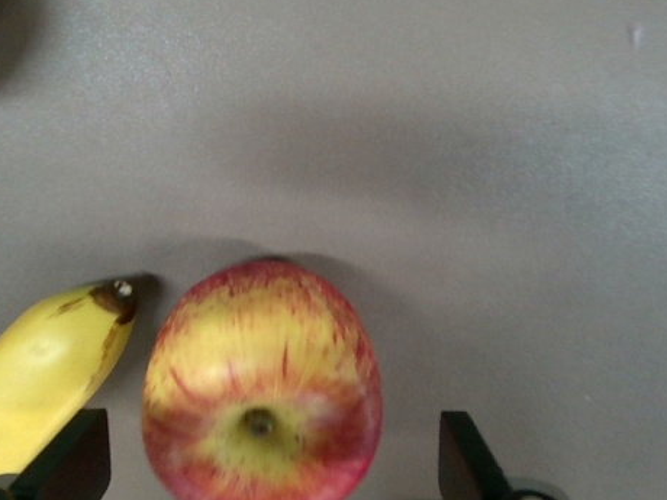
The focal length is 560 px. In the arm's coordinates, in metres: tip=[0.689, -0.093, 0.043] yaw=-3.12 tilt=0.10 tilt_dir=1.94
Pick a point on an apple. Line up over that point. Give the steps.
Apple: at (261, 390)
Going straight down, the gripper lands at: (273, 441)
Offset right in the image ≈ -0.001 m
Offset up in the image ≈ 0.025 m
Image right, in the arm's axes = (cos(yaw), sin(yaw)) = (cos(-3.12), sin(-3.12)) = (-1.000, -0.022)
Image up, in the arm's axes = (-sin(yaw), cos(yaw)) = (0.022, -1.000)
Move = offset right × image right + offset up × image up = -0.001 × (-1.000, -0.022) + 0.025 × (0.022, -1.000) = (0.002, -0.025) m
Goal = tip + move = (0.689, -0.093) + (0.002, -0.025) = (0.691, -0.118) m
Length of the move = √(0.002² + (-0.025)²) = 0.025 m
Lined up to begin with (within 0.02 m)? 0.025 ≥ 0.02, so no
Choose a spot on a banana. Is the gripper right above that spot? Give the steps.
Banana: at (7, 403)
Going straight down, the gripper lands at: (273, 441)
Offset right in the image ≈ -0.082 m
Offset up in the image ≈ 0.008 m
Image right, in the arm's axes = (cos(yaw), sin(yaw)) = (cos(-3.12), sin(-3.12)) = (-1.000, -0.022)
Image up, in the arm's axes = (-sin(yaw), cos(yaw)) = (0.022, -1.000)
Move = offset right × image right + offset up × image up = -0.082 × (-1.000, -0.022) + 0.008 × (0.022, -1.000) = (0.082, -0.006) m
Goal = tip + move = (0.689, -0.093) + (0.082, -0.006) = (0.771, -0.099) m
Length of the move = √(0.082² + (-0.006)²) = 0.082 m
Lined up (within 0.02 m)? 0.082 ≥ 0.02, so no
